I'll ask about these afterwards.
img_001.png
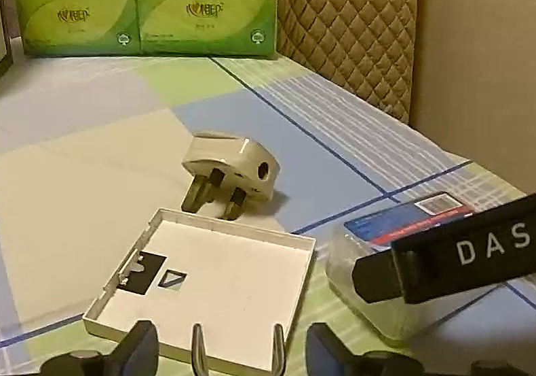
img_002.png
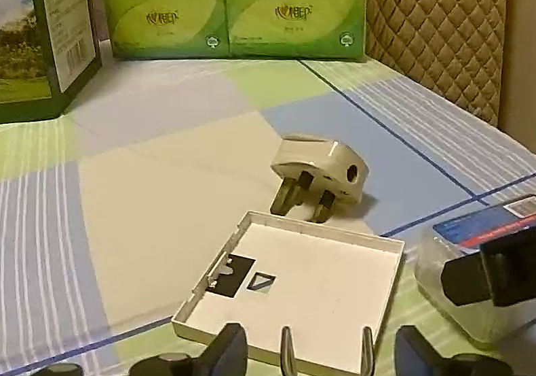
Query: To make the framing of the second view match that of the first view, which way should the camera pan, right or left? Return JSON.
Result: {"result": "right"}
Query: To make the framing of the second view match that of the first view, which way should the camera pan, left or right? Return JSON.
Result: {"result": "right"}
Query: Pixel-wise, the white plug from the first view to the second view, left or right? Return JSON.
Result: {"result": "right"}
